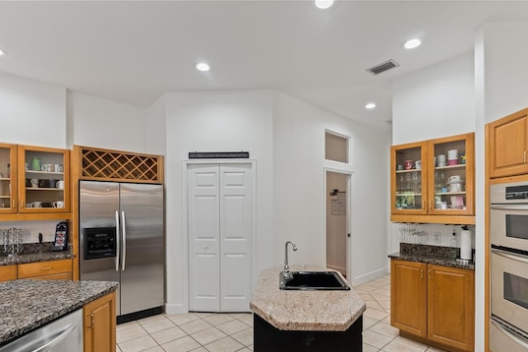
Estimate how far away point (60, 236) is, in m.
3.479
